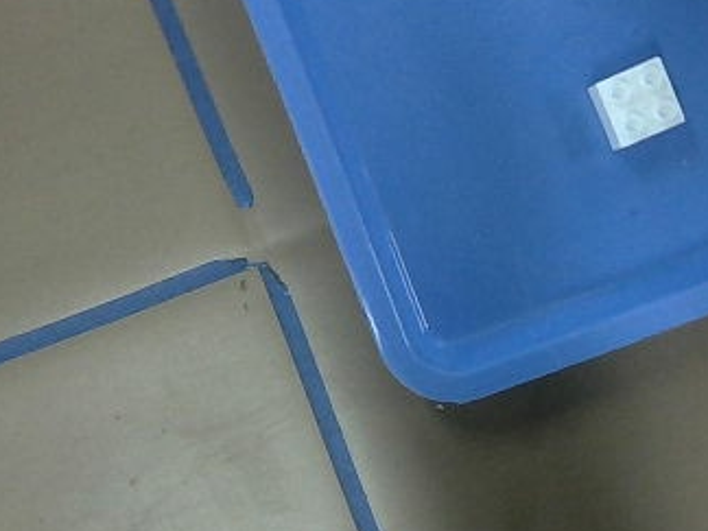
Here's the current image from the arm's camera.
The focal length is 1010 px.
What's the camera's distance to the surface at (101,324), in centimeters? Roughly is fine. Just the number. 50
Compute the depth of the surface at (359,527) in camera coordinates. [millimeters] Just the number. 502
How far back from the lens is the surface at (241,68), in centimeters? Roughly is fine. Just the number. 49
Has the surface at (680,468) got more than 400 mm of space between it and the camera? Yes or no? yes
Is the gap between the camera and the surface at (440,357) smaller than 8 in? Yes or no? no
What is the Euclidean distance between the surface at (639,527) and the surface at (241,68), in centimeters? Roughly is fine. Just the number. 30
